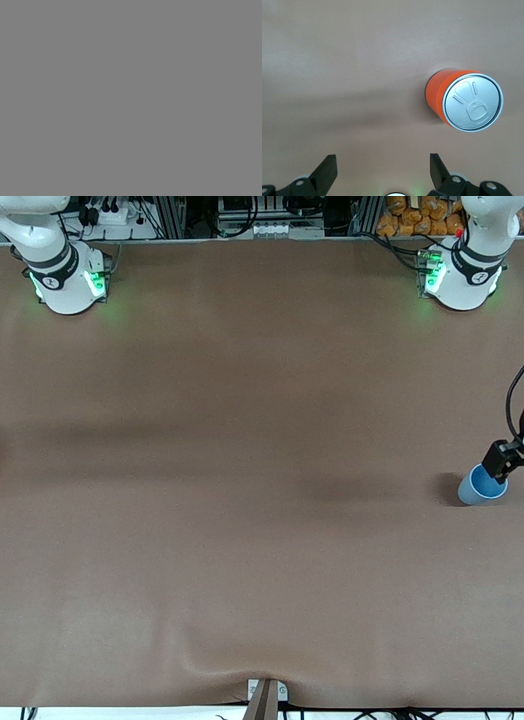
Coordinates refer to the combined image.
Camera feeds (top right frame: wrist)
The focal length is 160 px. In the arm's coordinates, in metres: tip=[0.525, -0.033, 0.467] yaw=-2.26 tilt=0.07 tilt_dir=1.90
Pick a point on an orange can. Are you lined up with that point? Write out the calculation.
Orange can: pixel (464, 100)
Where the gripper would land: (394, 92)
Offset right in the image ≈ 0.193 m
Offset up in the image ≈ 0.006 m (measured parallel to the ground, though from here the point appears below the landing spot)
Image right, in the arm's axes = (cos(yaw), sin(yaw)) = (cos(-2.26), sin(-2.26)) = (-0.636, -0.772)
Image up, in the arm's axes = (-sin(yaw), cos(yaw)) = (0.772, -0.636)
Move = offset right × image right + offset up × image up = 0.193 × (-0.636, -0.772) + 0.006 × (0.772, -0.636) = (-0.118, -0.153) m
New position = tip + move = (0.525, -0.033) + (-0.118, -0.153) = (0.407, -0.186) m
Length of the move = √((-0.118)² + (-0.153)²) = 0.193 m
Lined up (within 0.02 m)? 0.193 ≥ 0.02, so no
